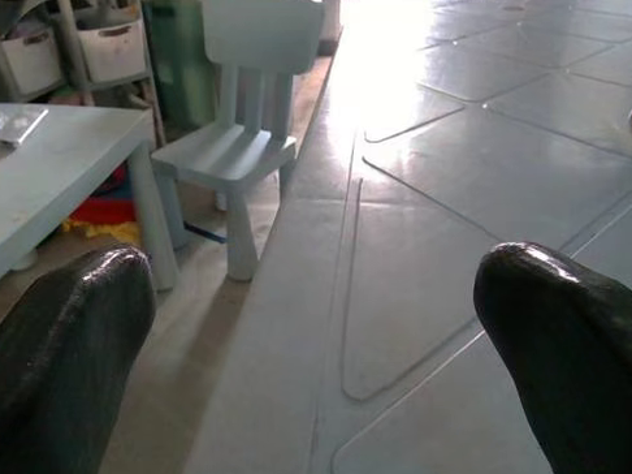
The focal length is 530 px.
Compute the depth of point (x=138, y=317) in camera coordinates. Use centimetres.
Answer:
About 9.6 centimetres.
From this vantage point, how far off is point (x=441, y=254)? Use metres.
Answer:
That's 0.206 metres.
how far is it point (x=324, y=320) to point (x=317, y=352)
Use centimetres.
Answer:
roughly 1.4 centimetres
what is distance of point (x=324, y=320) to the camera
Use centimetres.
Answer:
Depth: 17.3 centimetres.
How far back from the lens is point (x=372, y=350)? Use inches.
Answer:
6.4 inches from the camera.
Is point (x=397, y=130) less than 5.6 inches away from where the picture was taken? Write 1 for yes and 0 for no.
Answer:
0
